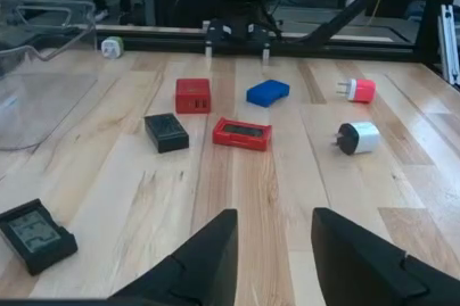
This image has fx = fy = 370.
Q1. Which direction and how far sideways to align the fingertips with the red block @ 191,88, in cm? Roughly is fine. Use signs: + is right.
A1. -8

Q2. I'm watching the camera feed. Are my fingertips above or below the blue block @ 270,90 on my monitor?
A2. Below

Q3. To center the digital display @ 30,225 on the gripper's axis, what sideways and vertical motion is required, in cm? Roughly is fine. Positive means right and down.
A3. [-18, 9]

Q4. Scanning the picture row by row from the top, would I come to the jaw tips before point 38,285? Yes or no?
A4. Yes

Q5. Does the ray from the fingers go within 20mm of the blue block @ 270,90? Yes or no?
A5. No

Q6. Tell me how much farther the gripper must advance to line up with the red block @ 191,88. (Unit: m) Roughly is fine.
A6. 0.40

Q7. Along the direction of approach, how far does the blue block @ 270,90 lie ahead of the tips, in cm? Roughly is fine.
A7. 43

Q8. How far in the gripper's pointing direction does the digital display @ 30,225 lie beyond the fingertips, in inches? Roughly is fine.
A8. 6

